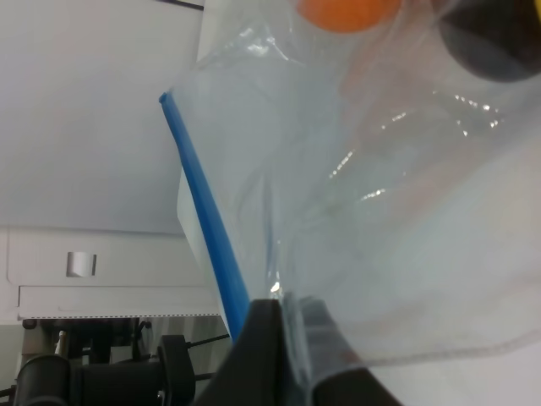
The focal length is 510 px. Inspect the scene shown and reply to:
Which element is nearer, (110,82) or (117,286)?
(110,82)

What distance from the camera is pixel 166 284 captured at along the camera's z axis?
1163 millimetres

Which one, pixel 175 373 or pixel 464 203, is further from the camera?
pixel 175 373

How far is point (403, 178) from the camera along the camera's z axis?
0.299 m

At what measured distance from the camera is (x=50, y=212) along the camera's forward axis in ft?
2.779

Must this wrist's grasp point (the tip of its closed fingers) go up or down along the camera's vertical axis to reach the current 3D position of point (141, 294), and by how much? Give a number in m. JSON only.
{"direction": "down", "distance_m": 0.168}

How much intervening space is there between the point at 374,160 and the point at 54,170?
631mm

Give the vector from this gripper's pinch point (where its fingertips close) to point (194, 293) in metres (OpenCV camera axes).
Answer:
(-0.179, 0.176, 1.086)

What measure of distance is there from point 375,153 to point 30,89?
586 mm

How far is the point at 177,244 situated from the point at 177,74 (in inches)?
17.06

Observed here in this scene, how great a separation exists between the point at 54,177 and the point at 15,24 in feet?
0.777

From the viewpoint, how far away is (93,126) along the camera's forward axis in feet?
2.576

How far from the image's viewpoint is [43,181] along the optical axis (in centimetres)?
81.2

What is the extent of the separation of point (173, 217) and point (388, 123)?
66.7 cm

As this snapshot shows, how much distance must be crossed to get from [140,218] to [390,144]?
26.67 inches

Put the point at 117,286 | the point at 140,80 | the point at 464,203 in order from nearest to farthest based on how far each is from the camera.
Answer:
the point at 464,203
the point at 140,80
the point at 117,286

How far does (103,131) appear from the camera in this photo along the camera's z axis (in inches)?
31.31

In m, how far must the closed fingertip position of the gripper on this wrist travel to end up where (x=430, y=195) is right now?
0.186

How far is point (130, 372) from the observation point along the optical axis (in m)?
0.569

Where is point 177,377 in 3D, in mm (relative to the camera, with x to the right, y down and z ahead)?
(-98, 185, 556)

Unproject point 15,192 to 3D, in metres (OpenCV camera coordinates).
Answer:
(-0.397, -0.022, 0.808)

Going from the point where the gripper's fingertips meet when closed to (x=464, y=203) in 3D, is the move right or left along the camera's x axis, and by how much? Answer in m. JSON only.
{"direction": "right", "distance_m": 0.097}

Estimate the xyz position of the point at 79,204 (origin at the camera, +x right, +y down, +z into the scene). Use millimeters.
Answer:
(-316, -4, 854)

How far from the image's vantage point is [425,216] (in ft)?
0.924

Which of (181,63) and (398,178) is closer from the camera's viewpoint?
(398,178)

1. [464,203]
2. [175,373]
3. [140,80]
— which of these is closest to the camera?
[464,203]

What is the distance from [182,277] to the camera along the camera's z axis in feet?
3.817
